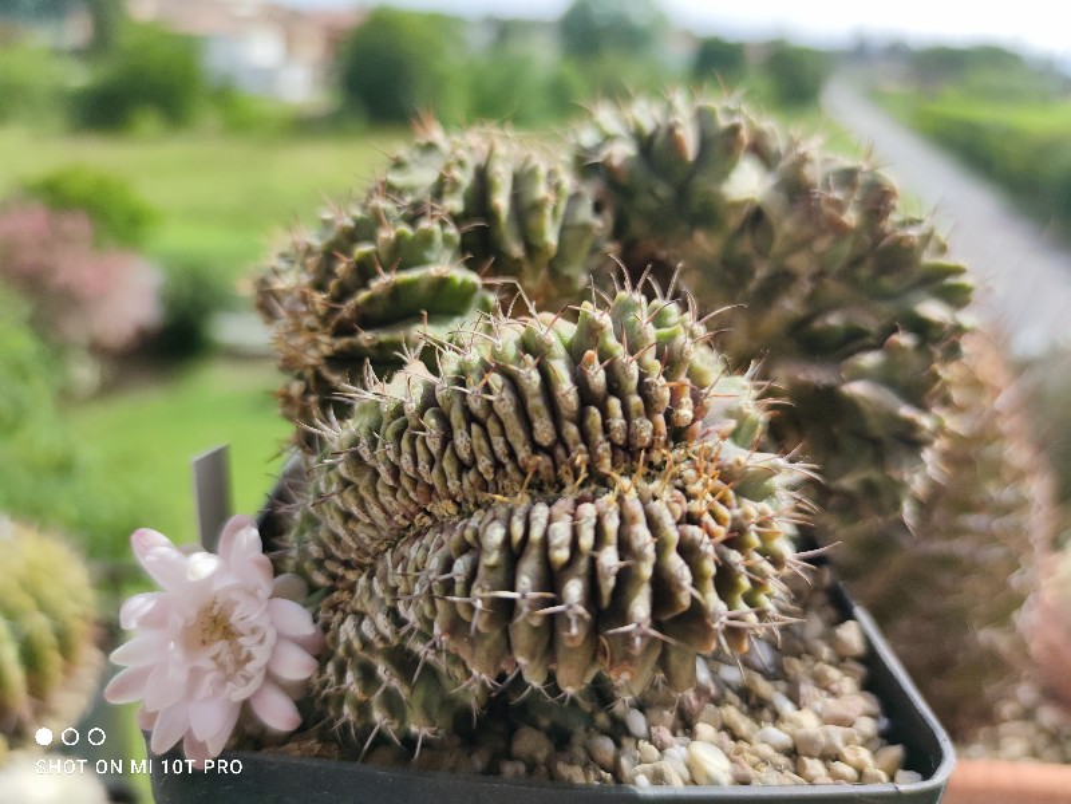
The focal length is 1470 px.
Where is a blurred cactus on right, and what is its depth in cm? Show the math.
Pixel: (968, 544)
Opposite edges: (952, 733), (996, 343)
Span in pixels = sqrt((996 - 952)**2 + (733 - 343)**2) = 392 px
True span ~ 8.5 cm
Distance from the camera = focal length * true span / span in pixels = 1470 * 8.5 / 392 = 31.9 cm
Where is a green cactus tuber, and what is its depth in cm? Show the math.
Pixel: (545, 517)
Opposite edges: (320, 606), (762, 425)
Span in pixels = sqrt((762 - 320)**2 + (606 - 425)**2) = 478 px
True span ~ 7.6 cm
Distance from the camera = focal length * true span / span in pixels = 1470 * 7.6 / 478 = 23.4 cm
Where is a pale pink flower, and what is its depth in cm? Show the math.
Pixel: (212, 641)
Opposite edges: (190, 756), (236, 517)
Span in pixels = sqrt((236 - 190)**2 + (756 - 517)**2) = 243 px
True span ~ 4.1 cm
Distance from the camera = focal length * true span / span in pixels = 1470 * 4.1 / 243 = 24.8 cm
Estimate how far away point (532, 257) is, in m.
0.28
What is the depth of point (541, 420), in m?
0.23
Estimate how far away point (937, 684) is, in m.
0.33
